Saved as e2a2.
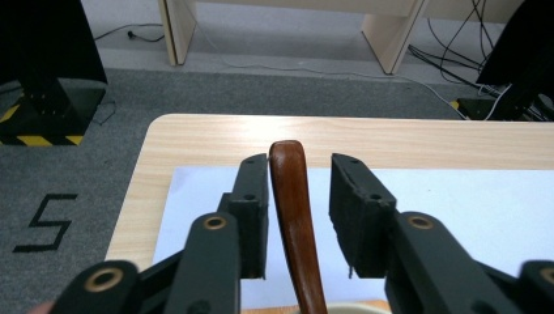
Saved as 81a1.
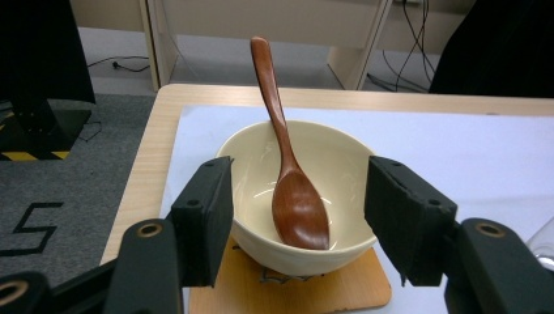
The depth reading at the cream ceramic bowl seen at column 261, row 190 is 23.5 cm.
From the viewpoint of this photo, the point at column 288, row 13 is 145.7 cm away.
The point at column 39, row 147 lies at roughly 114.8 cm from the camera.
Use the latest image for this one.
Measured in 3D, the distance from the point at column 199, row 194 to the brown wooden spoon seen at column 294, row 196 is 13.2 cm.
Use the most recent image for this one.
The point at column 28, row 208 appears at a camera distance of 95.3 cm.
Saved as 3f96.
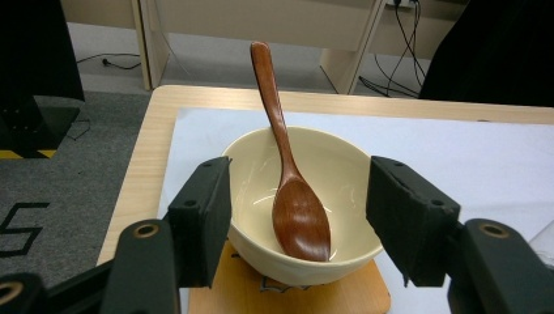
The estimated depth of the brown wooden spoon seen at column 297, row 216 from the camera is 19.9 cm.
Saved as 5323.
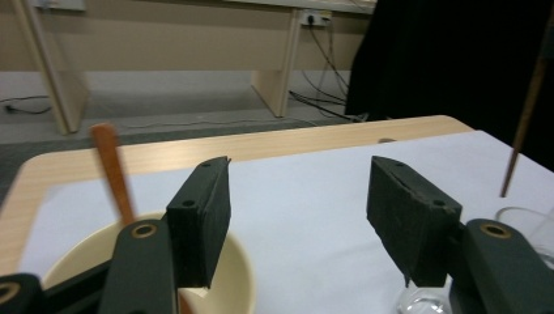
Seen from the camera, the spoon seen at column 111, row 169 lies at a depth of 20.4 cm.
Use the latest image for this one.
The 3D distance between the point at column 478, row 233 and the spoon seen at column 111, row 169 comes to 21.7 cm.
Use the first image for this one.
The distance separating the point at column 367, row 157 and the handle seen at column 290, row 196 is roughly 22.6 cm.
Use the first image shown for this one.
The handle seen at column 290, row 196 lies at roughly 9.9 cm from the camera.
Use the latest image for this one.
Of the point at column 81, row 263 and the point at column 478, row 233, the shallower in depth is the point at column 478, row 233.
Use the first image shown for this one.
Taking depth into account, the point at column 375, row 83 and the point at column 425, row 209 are 148.8 cm apart.
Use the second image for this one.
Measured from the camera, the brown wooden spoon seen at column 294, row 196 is 20.3 cm away.
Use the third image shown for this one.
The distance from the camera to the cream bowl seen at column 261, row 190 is 23.3 cm.
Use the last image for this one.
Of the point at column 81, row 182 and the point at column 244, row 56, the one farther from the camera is the point at column 244, row 56.
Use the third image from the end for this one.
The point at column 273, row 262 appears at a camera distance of 16.1 cm.
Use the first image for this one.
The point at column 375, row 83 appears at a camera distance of 159.1 cm.
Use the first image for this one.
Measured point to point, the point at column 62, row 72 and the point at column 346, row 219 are 135.5 cm apart.
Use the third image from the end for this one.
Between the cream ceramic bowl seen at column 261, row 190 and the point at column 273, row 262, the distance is 8.1 cm.
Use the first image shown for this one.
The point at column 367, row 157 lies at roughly 30.5 cm from the camera.
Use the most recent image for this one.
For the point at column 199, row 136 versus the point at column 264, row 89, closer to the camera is the point at column 199, row 136.
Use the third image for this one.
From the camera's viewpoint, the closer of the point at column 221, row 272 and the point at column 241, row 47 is the point at column 221, row 272.
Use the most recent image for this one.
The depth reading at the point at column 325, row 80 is 237.9 cm.
